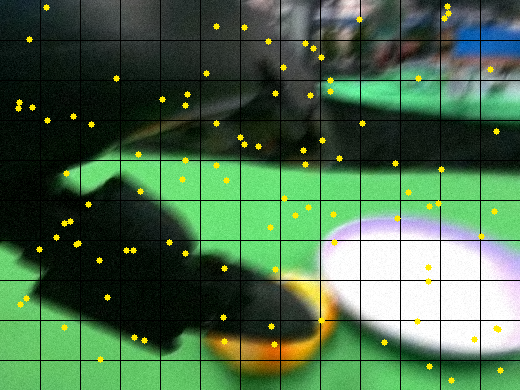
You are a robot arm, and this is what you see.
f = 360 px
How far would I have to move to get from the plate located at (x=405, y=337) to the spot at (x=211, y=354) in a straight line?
About 14.1 cm.
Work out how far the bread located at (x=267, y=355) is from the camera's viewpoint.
22.7 cm from the camera.
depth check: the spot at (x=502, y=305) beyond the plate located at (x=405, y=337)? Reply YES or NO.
YES.
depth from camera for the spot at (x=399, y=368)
It's 24.9 cm away.
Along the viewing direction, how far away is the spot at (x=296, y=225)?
Maybe 45.6 cm.
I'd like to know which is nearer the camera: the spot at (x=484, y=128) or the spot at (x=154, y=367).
Should be the spot at (x=154, y=367).
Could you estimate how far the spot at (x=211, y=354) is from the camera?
Estimated at 26.2 cm.
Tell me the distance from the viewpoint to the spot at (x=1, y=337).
Somewhere near 28.1 cm.
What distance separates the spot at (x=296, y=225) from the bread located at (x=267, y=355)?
Approximately 24.1 cm.
